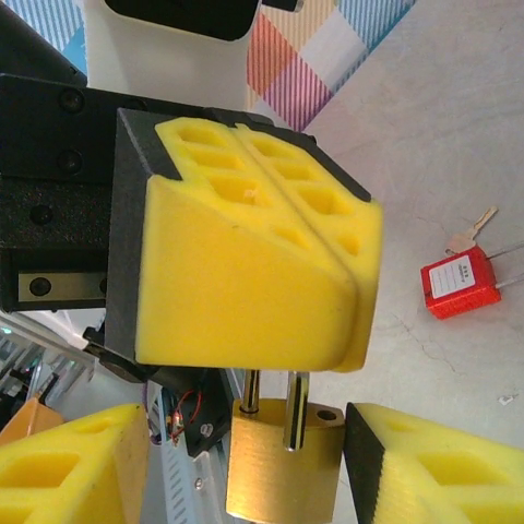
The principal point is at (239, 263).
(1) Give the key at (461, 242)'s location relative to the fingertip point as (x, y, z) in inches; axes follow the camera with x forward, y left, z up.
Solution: (9.8, -6.9, 2.0)
